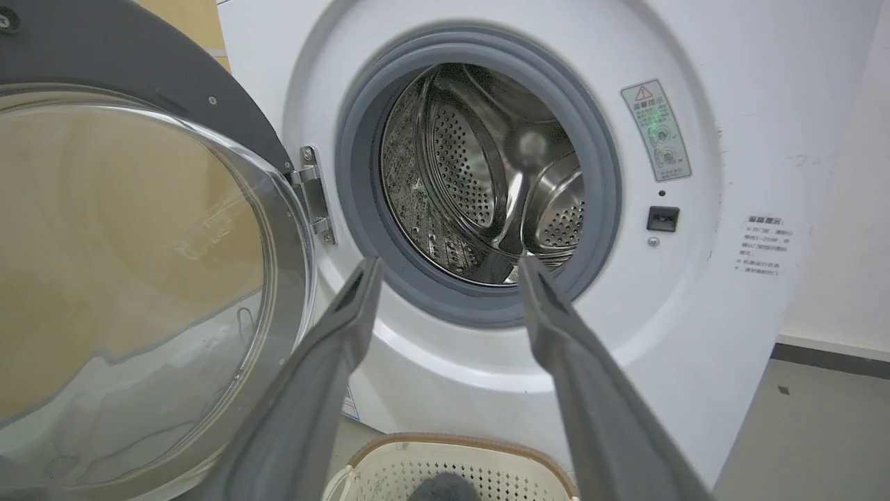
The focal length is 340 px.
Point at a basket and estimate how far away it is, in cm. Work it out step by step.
Pixel: (511, 474)
Endpoints: (345, 467), (559, 467)
Apparent size = 559 − 345 = 214 px
Physical size ≈ 27.7 cm
Depth = focal length × physical size / apparent size = 340 × 27.7 / 214 = 44.0 cm
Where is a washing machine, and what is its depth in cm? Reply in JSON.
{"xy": [455, 136], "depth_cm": 73.1}
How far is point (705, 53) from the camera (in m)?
0.220
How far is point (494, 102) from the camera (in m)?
0.671
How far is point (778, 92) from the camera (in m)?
0.210
